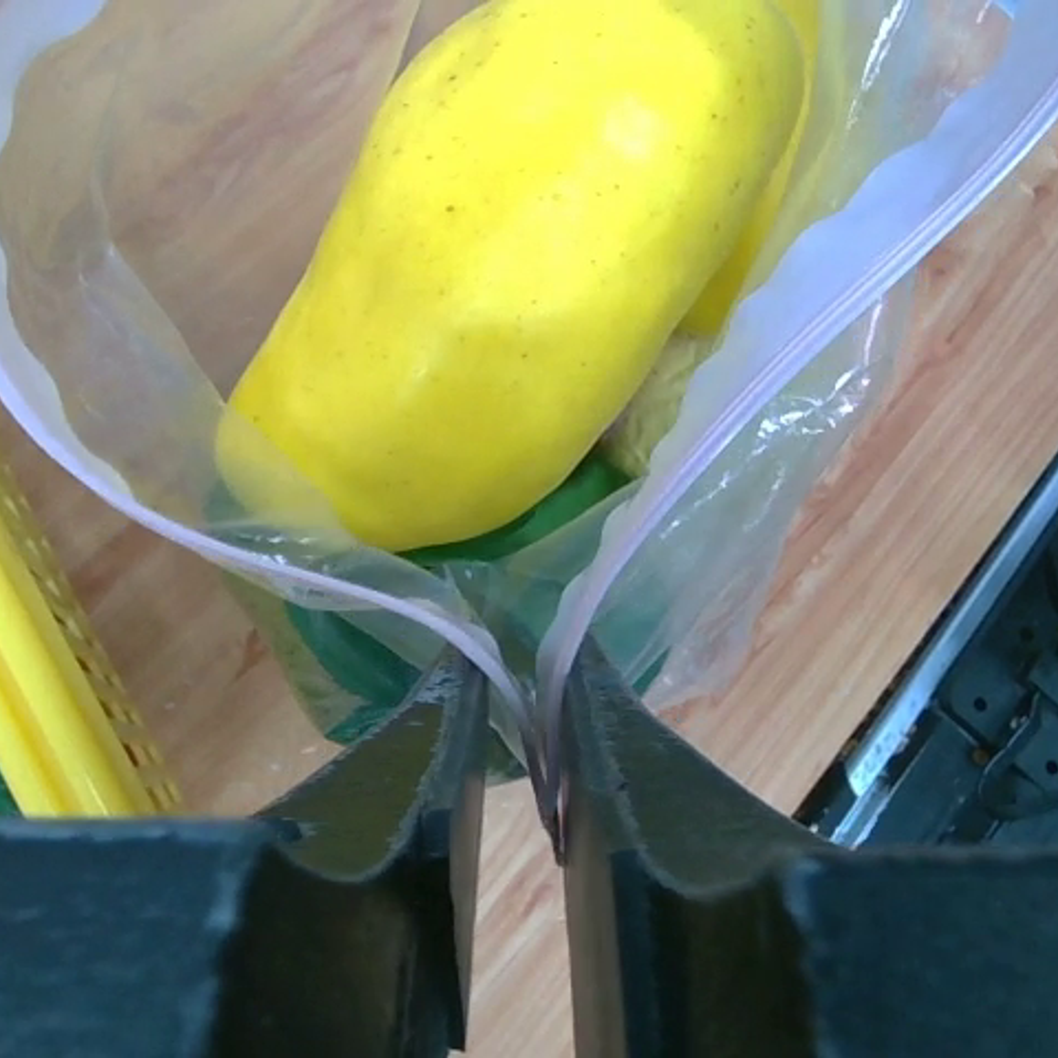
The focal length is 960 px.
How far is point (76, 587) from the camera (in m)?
0.36
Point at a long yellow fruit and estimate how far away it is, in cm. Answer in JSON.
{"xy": [578, 133], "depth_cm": 13.3}
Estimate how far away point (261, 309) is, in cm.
40.2
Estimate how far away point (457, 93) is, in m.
0.14
